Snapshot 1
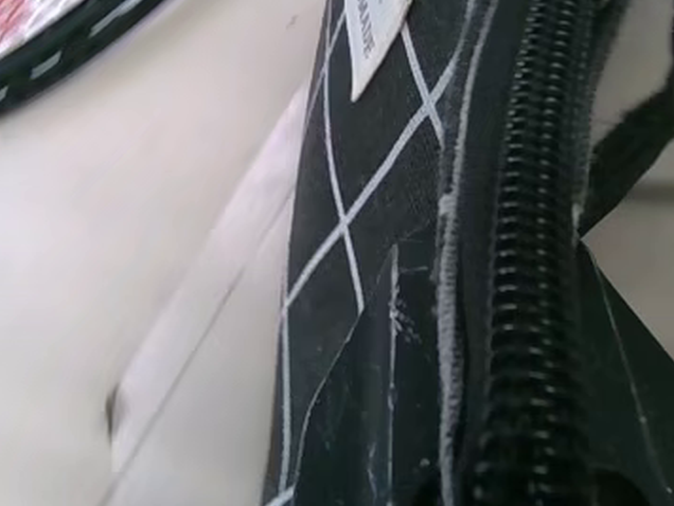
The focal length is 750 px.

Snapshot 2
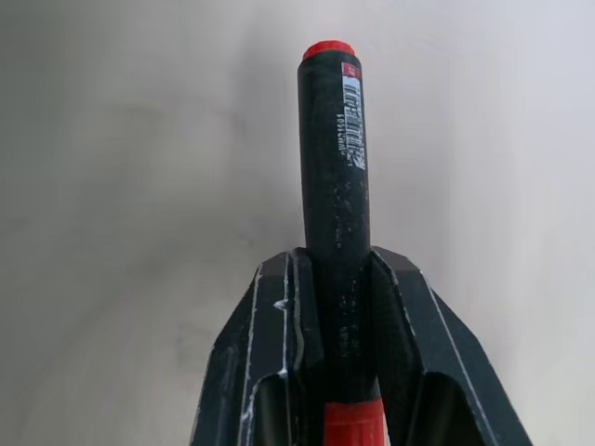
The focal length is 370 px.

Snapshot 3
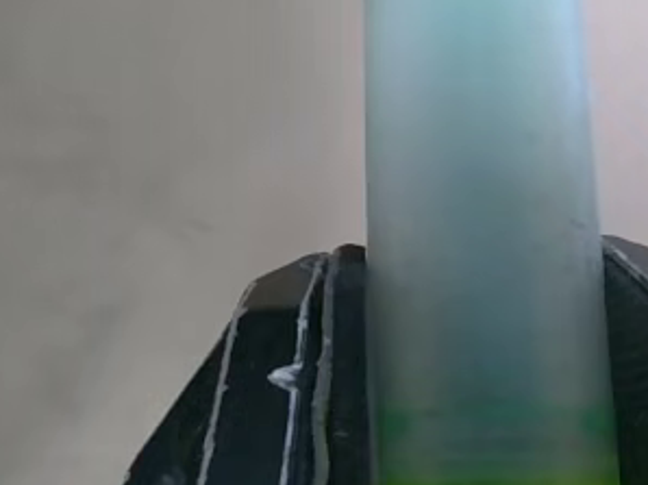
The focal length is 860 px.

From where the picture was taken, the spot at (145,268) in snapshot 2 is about 9.8 cm away.
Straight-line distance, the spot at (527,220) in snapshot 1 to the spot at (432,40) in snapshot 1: 4.6 cm.
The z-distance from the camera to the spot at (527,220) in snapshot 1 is 6.2 cm.
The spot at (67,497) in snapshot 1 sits 17.3 cm from the camera.
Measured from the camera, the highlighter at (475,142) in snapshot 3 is 8.6 cm away.
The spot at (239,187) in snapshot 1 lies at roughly 20.3 cm from the camera.
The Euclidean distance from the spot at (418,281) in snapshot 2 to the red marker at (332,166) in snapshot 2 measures 3.2 cm.
